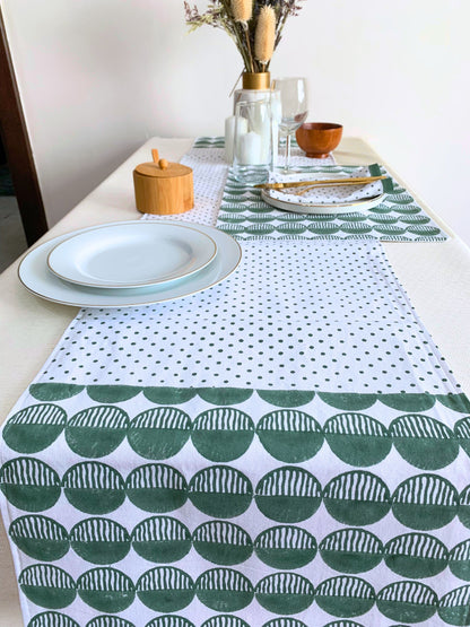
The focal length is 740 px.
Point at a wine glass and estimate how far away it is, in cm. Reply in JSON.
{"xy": [292, 109], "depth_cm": 134.7}
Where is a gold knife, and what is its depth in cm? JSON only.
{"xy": [322, 182], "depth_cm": 120.8}
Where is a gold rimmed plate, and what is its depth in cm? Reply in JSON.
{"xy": [127, 297], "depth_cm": 87.5}
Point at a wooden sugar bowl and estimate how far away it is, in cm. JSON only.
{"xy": [163, 186], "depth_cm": 111.5}
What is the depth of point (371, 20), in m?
1.702
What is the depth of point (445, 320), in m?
0.849
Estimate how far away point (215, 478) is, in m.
0.715
